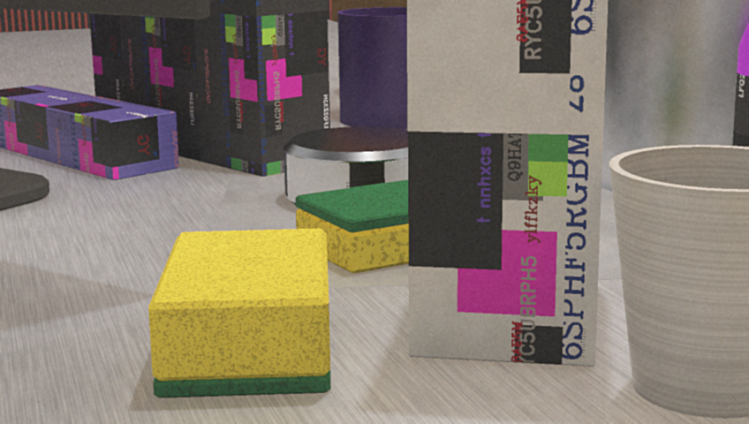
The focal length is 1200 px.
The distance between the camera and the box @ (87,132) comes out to 29.6 inches.
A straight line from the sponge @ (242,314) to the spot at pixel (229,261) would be 1.9 inches long.
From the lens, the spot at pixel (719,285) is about 14.6 inches away.
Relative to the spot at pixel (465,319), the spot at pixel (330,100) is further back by 23.5 inches.
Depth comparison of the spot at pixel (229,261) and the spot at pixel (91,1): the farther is the spot at pixel (91,1).
